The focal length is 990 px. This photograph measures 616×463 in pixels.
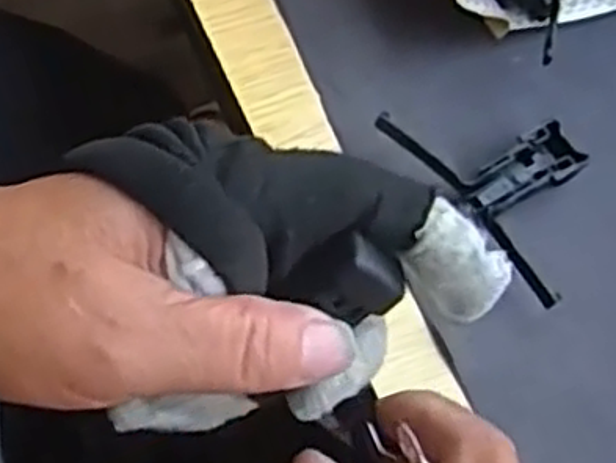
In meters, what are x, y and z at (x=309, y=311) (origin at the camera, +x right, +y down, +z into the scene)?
(0.000, 0.019, 0.236)

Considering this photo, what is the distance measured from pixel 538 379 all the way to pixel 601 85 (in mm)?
119

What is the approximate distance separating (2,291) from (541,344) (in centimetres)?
18.7

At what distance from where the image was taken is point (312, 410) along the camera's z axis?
25.1 centimetres

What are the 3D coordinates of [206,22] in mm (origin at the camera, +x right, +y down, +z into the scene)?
(-38, -78, 369)

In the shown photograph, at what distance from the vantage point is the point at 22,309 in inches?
8.46

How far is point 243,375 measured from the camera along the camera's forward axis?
224 millimetres

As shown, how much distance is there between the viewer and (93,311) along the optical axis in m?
0.21

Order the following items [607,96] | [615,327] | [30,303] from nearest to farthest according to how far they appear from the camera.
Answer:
[30,303]
[615,327]
[607,96]

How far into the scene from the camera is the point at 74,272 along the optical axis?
216mm

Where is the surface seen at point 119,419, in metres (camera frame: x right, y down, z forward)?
(-0.049, 0.049, 0.257)

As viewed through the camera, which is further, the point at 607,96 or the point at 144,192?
the point at 607,96

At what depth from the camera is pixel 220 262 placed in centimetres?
22.4

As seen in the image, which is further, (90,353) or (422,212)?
(422,212)

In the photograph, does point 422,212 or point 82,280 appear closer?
point 82,280

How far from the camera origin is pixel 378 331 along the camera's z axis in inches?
10.13

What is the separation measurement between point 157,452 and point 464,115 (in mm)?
294

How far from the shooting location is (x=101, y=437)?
56.1cm

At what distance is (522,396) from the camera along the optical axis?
324 mm

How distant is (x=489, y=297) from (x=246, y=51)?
160 millimetres

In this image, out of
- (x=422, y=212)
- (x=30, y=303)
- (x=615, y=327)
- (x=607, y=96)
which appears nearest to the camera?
(x=30, y=303)
